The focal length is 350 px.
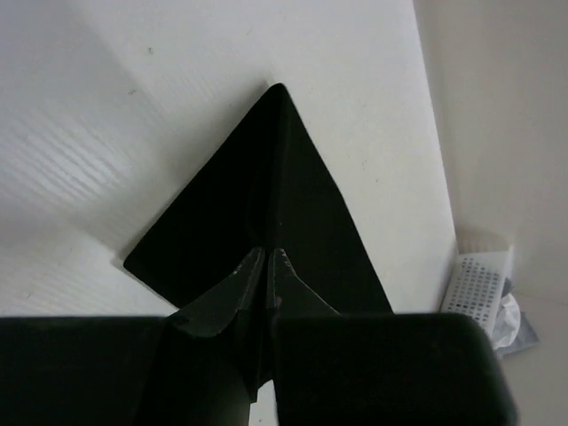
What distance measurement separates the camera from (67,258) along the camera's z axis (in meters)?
0.162

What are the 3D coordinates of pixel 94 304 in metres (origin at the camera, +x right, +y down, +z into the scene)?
(-0.093, 0.044, 0.175)

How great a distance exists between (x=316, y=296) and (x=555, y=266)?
86.0 cm

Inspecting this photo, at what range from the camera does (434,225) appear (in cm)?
61.7

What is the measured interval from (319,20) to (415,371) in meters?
0.308

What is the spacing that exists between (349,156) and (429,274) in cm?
39.2

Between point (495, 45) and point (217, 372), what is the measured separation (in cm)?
53.8

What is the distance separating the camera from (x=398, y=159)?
1.474 feet

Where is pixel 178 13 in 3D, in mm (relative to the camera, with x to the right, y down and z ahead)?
(-54, -111, 187)

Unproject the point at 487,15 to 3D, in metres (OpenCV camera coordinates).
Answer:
(0.255, -0.245, 0.415)

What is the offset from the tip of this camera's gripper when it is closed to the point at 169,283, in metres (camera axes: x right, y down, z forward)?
(-0.059, 0.022, 0.054)

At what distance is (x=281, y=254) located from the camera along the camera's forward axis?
0.433 ft

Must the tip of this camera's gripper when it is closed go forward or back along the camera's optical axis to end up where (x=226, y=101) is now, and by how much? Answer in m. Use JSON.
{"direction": "forward", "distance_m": 0.071}

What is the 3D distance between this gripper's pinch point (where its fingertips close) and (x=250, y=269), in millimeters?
36

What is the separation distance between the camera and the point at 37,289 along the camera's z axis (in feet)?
0.506

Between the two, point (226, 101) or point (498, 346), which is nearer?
point (226, 101)

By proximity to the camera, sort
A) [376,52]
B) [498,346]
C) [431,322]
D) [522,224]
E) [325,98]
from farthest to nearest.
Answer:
1. [498,346]
2. [522,224]
3. [376,52]
4. [325,98]
5. [431,322]

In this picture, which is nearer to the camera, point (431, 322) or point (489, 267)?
point (431, 322)

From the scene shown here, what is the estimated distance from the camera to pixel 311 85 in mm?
287

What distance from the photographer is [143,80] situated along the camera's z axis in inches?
7.00

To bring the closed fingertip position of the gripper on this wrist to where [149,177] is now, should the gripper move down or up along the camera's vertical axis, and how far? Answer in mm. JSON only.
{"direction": "up", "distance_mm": 38}

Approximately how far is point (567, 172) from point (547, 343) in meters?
0.489

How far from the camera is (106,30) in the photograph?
0.161 m

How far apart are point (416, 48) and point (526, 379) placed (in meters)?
0.783

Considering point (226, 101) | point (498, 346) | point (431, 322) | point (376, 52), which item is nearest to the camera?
point (431, 322)

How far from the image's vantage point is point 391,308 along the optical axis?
1.633ft

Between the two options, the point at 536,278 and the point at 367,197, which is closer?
the point at 367,197
